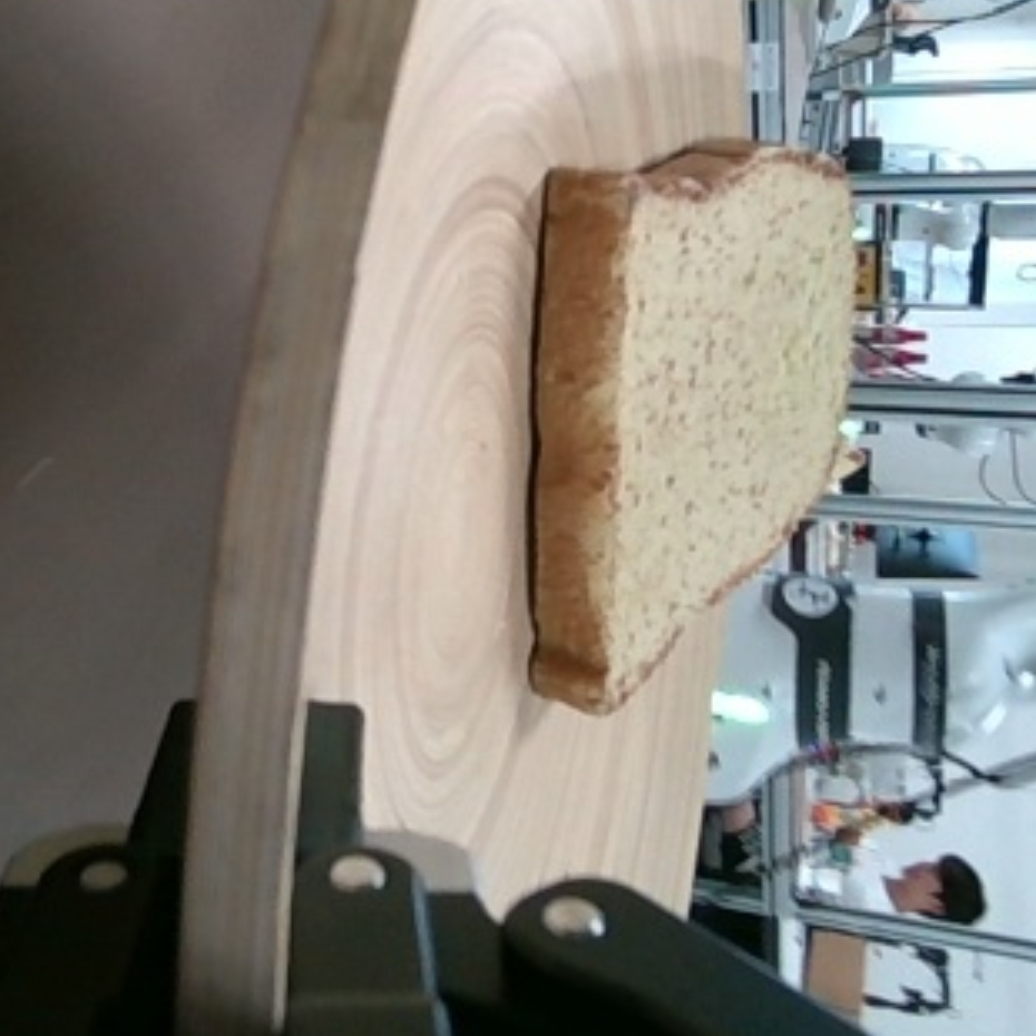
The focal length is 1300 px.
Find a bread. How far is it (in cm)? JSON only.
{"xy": [690, 375], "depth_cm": 28.0}
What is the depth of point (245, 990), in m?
0.104
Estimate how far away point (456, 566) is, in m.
0.233
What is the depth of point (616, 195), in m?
0.248
